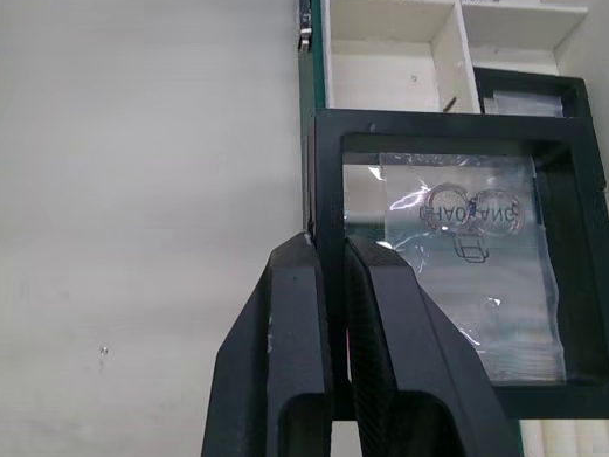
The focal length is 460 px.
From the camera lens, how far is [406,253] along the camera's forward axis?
4.40 inches

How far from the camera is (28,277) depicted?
211 mm

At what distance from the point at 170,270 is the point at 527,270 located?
161mm

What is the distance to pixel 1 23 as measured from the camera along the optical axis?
0.25 meters

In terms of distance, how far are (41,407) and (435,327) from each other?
7.68 inches

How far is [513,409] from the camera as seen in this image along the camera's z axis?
0.309ft

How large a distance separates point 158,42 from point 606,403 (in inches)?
10.17

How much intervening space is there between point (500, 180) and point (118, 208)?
0.588 ft

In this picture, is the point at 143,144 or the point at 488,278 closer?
the point at 488,278

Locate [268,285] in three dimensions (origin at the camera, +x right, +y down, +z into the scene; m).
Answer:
(-0.006, 0.010, 0.078)

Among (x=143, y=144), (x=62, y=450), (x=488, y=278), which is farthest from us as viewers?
(x=143, y=144)

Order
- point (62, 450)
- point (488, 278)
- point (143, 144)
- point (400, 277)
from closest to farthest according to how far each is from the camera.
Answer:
point (400, 277) < point (488, 278) < point (62, 450) < point (143, 144)

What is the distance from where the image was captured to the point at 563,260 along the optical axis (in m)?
0.11

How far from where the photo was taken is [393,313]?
70 millimetres

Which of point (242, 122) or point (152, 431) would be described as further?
point (242, 122)

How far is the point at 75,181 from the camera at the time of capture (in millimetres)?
226

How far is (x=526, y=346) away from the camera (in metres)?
0.11

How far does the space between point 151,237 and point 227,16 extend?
14.0cm

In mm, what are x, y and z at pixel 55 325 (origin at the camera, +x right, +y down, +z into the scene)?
(-114, 44, 207)

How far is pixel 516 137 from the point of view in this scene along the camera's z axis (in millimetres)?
111

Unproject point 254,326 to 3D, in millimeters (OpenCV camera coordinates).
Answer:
(-8, 15, 72)

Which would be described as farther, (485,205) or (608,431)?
(608,431)
